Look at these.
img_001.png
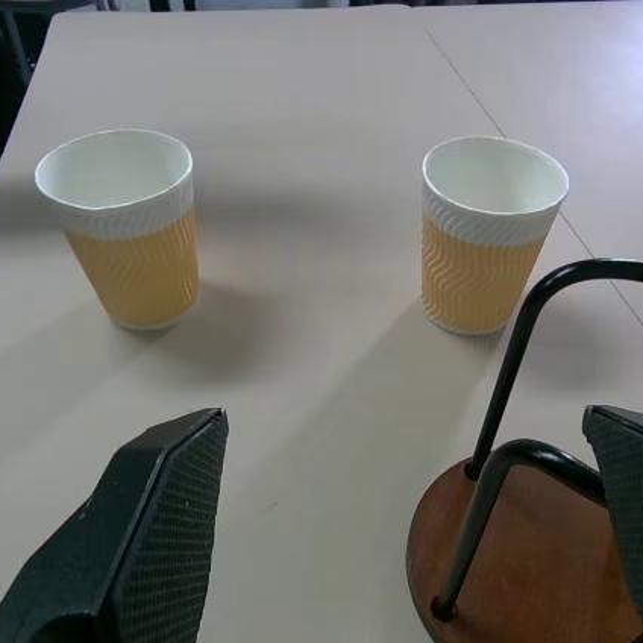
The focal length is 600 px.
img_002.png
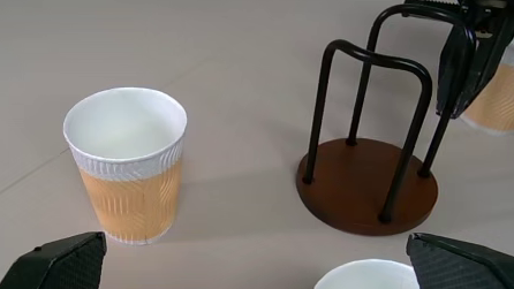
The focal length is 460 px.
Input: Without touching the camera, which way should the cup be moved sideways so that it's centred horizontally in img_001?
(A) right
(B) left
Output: (B)
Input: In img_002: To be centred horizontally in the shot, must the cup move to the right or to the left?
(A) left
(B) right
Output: (B)
